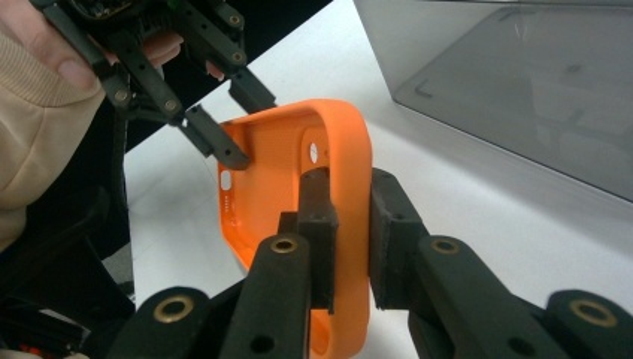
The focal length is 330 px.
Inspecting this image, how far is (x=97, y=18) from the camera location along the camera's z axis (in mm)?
156

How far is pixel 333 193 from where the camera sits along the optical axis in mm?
85

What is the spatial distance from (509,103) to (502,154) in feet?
0.135

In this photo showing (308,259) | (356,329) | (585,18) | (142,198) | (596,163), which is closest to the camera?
(308,259)

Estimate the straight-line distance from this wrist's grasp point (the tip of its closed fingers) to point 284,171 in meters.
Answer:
0.061

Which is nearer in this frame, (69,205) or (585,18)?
(585,18)

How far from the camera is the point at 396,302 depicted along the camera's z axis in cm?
7.9

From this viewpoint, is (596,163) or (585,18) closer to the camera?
(585,18)

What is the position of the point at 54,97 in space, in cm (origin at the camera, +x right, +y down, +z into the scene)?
(-21.6, -6.7, 26.7)

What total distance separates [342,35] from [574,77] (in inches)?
13.60

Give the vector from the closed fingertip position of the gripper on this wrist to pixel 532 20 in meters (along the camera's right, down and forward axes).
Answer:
(0.080, -0.072, 0.020)

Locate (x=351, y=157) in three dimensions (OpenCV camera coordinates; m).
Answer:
(0.009, -0.005, 0.084)

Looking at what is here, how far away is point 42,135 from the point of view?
28.7 cm

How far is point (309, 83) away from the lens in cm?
39.0

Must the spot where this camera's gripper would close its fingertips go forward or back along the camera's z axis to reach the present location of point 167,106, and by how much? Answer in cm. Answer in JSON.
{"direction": "forward", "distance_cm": 4.9}

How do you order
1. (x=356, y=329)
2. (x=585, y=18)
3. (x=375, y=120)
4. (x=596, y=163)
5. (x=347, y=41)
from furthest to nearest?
1. (x=347, y=41)
2. (x=375, y=120)
3. (x=596, y=163)
4. (x=585, y=18)
5. (x=356, y=329)

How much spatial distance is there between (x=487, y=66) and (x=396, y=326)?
0.477 feet

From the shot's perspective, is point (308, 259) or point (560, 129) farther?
point (560, 129)

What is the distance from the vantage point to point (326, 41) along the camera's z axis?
0.449 metres

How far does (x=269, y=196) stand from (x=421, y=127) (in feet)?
0.454

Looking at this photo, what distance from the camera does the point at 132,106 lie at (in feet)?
0.504

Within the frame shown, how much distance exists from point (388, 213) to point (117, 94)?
0.472 ft

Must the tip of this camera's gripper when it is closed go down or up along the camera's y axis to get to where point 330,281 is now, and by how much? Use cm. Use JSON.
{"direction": "down", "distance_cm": 1.8}

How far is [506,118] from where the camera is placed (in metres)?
0.187

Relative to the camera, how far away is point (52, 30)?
0.147 metres

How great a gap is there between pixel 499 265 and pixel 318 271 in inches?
5.17

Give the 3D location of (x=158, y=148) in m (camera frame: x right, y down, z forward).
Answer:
(-0.220, -0.042, 0.455)
